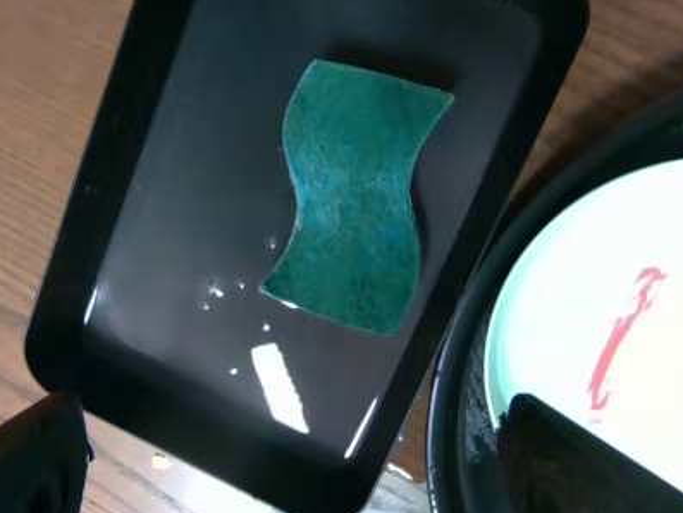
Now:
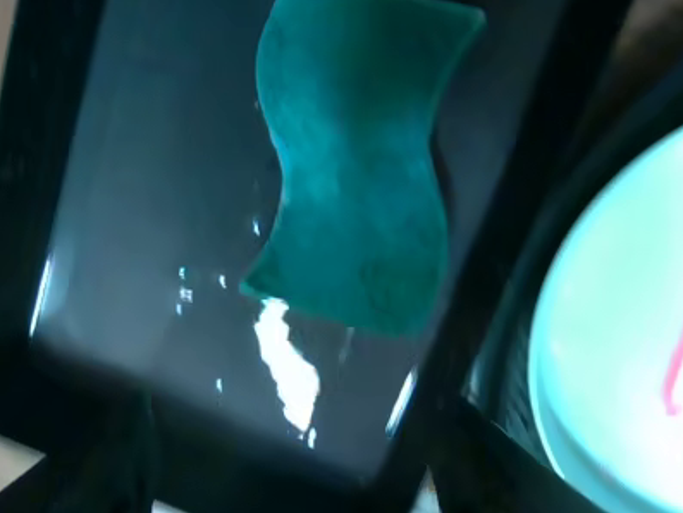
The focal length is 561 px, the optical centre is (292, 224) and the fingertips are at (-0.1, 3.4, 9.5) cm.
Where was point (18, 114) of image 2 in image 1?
[100, 148]
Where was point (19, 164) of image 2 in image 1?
[95, 189]
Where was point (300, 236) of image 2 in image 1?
[307, 252]
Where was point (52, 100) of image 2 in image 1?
[124, 140]
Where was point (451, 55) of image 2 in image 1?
[428, 126]
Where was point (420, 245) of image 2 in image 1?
[398, 265]
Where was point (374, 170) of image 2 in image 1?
[367, 206]
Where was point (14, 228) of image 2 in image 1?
[84, 237]
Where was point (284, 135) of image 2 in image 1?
[300, 174]
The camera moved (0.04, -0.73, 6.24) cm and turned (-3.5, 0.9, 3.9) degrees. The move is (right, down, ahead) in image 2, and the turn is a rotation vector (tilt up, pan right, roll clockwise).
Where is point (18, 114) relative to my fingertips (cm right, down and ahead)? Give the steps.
Match in image 1: (100, 148)
Lens distortion: small
Without the rotation = (100, 148) rotated by (3.5, -0.9, -3.9) degrees = (82, 126)
Shift in x = 82 − 18 = 64 px
Pixels from centre = 82 − 292 = -210 px
Depth = (focal length × move right − pixels from centre × move ahead) ÷ shift = (561 × 0.04 − (-210) × 6.24) ÷ 64 = (22.44 − (-1310.4)) ÷ 64 = 1332.84 ÷ 64 = 20.8 cm
Right of the camera = (x − centre x) × depth ÷ focal length = (18 − 292) × 20.8 ÷ 561 = -10.2 cm
Down from the camera = (y − centre y) × depth ÷ focal length = (114 − 224) × 20.8 ÷ 561 = -4.1 cm
Offset = (right, down, depth) − fingertips = (-10.2, -4.1, 20.8) − (-0.1, 3.4, 9.5) = (-10.1, -7.5, 11.3) cm
Between the fingers? no
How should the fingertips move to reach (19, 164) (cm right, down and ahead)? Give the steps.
Match in image 1: (95, 189)
Lens distortion: small
Without the rotation = (95, 189) rotated by (3.5, -0.9, -3.9) degrees = (81, 168)
Shift in x = 81 − 19 = 62 px
Pixels from centre = 81 − 292 = -211 px
Depth = (focal length × move right − pixels from centre × move ahead) ÷ shift = (561 × 0.04 − (-211) × 6.24) ÷ 62 = (22.44 − (-1316.64)) ÷ 62 = 1339.08 ÷ 62 = 21.6 cm
Right of the camera = (x − centre x) × depth ÷ focal length = (19 − 292) × 21.6 ÷ 561 = -10.5 cm
Down from the camera = (y − centre y) × depth ÷ focal length = (164 − 224) × 21.6 ÷ 561 = -2.3 cm
Offset = (right, down, depth) − fingertips = (-10.5, -2.3, 21.6) − (-0.1, 3.4, 9.5) = (-10.4, -5.7, 12.1) cm
Between the fingers? no
